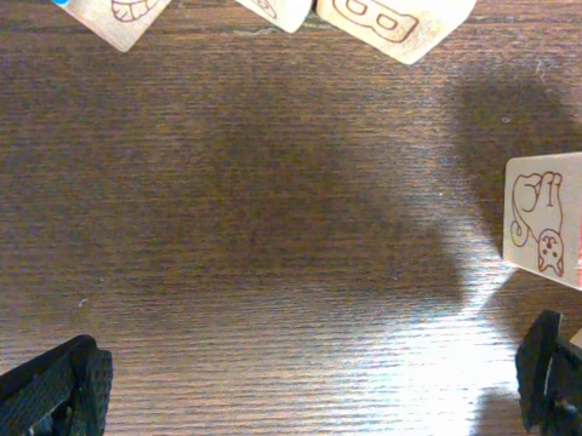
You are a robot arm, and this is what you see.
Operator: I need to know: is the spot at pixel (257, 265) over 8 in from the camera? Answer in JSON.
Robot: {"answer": false}
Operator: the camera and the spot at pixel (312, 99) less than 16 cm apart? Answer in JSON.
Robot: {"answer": true}
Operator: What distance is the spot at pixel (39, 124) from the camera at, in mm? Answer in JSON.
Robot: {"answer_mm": 109}
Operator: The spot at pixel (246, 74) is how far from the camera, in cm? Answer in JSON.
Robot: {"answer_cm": 10.8}
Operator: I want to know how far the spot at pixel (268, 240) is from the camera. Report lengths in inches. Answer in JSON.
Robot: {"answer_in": 4.5}
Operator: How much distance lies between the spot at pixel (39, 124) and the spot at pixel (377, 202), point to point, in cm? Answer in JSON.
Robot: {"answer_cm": 9.7}
